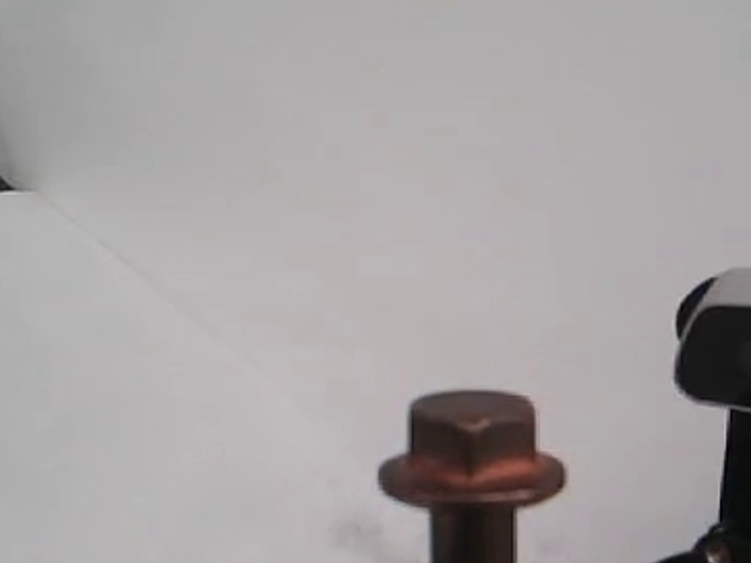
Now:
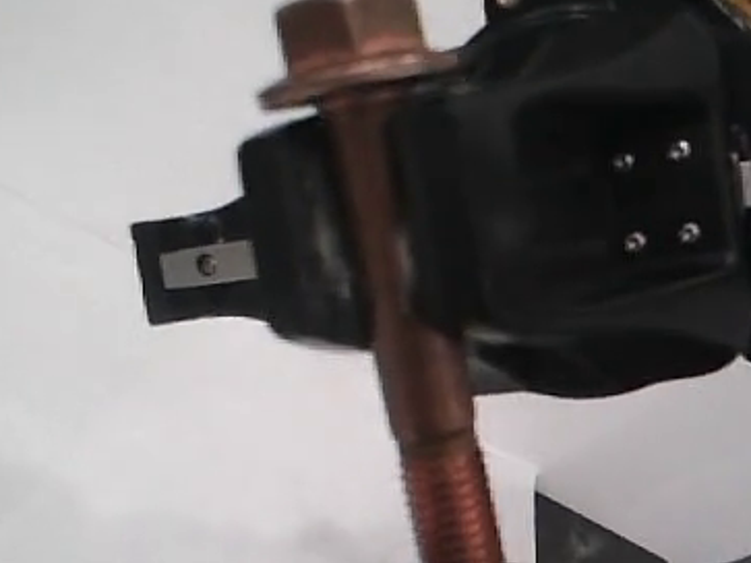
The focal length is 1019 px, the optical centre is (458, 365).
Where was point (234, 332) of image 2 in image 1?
[350, 464]
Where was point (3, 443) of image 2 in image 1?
[122, 555]
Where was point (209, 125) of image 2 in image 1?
[375, 270]
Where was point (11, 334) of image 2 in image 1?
[148, 437]
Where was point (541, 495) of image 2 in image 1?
out of view
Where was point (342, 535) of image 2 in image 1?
out of view
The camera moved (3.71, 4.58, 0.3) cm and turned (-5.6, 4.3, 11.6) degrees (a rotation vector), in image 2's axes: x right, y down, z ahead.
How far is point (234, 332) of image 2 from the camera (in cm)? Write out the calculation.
In image 1: (350, 464)
Lens distortion: small
Without the rotation = (350, 464) rotated by (5.6, -4.3, -11.6) degrees = (285, 393)
Parallax in y = 393 − 332 = 61 px
Pixels from centre = 393 − 365 = 28 px
Depth = (focal length × move down − pixels from centre × move ahead) / parallax = (1019 × 4.58 − 28 × 0.3) / 61 = (4667.02 − 8.4) / 61 = 4658.62 / 61 = 76.4 cm
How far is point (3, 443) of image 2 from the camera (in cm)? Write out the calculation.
In image 1: (122, 555)
Lens distortion: small
Without the rotation = (122, 555) rotated by (5.6, -4.3, -11.6) degrees = (78, 529)
Parallax in y = 529 − 443 = 86 px
Pixels from centre = 529 − 365 = 164 px
Depth = (focal length × move down − pixels from centre × move ahead) / parallax = (1019 × 4.58 − 164 × 0.3) / 86 = (4667.02 − 49.2) / 86 = 4617.82 / 86 = 53.7 cm
